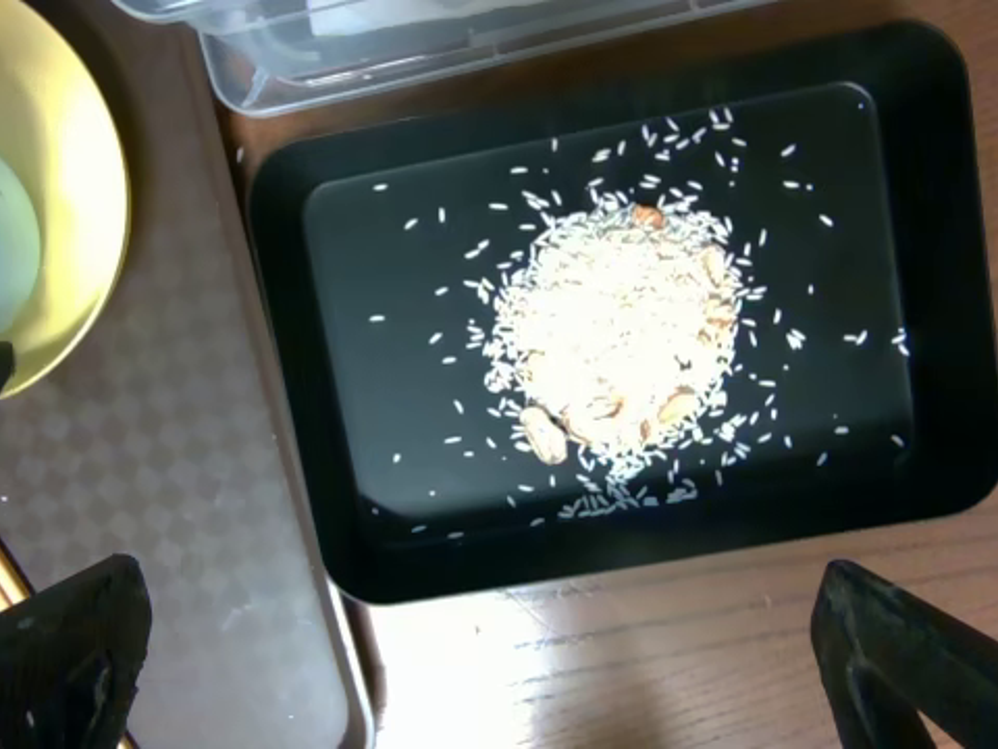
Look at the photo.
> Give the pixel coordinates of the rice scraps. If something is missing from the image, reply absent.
(614, 342)
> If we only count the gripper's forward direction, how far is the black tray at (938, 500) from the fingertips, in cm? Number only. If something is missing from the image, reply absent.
15.5
